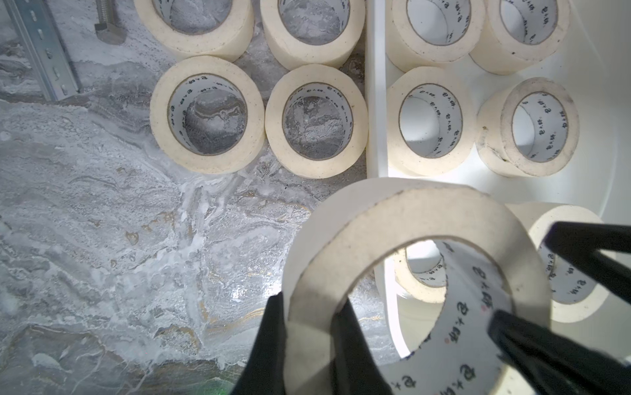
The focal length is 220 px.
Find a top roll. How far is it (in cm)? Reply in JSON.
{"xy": [524, 30], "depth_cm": 30.5}
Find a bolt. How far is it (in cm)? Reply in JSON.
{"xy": [110, 33], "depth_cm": 23.7}
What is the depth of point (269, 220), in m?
0.27
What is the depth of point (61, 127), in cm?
24.5
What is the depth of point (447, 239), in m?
0.08
